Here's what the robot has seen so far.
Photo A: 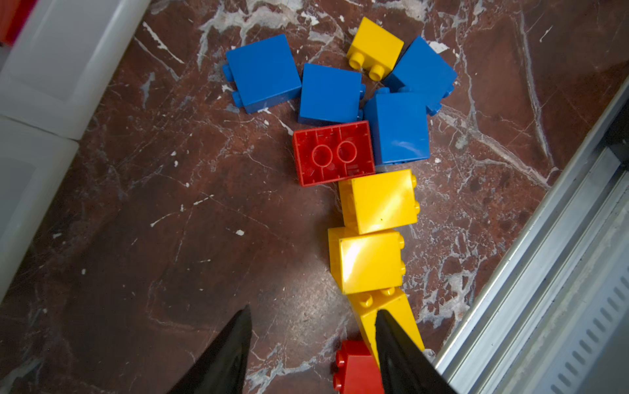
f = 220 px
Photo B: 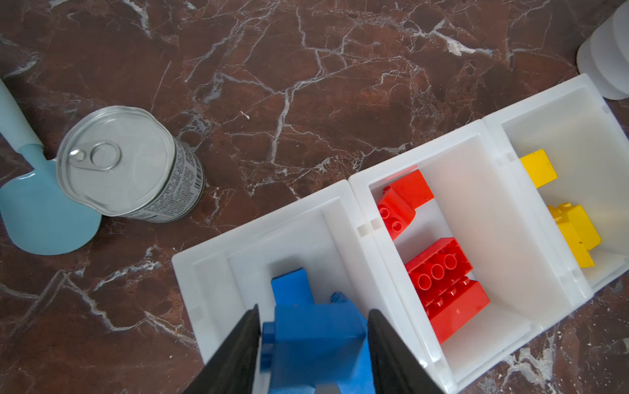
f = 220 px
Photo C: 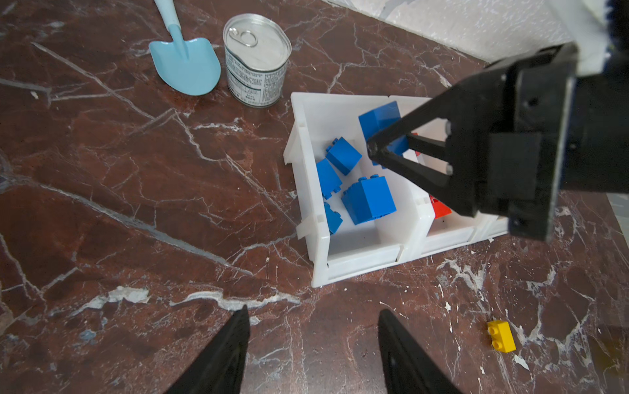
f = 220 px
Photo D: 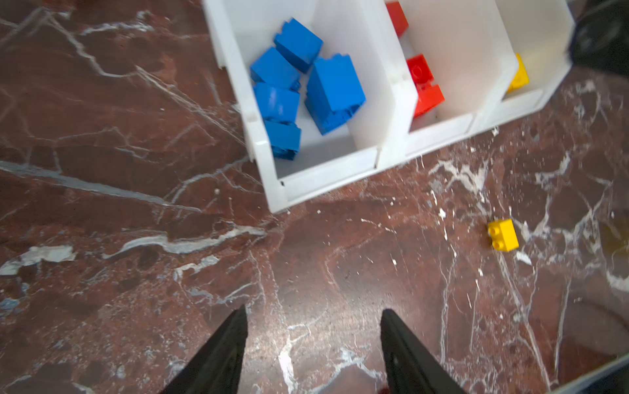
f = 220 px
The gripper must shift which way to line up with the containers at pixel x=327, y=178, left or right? That's right.
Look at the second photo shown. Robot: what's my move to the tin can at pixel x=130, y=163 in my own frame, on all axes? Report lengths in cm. It's 13.2 centimeters to the left, 3.5 centimeters up and 9.4 centimeters forward.
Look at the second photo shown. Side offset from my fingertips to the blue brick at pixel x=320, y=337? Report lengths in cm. About 0.3 centimeters to the right.
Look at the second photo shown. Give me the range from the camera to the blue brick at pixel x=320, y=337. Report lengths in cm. Somewhere near 8.4 centimeters.
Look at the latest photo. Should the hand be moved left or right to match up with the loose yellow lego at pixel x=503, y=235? Hmm, right.
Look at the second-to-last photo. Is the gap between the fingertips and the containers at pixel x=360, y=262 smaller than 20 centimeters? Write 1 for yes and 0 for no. 1
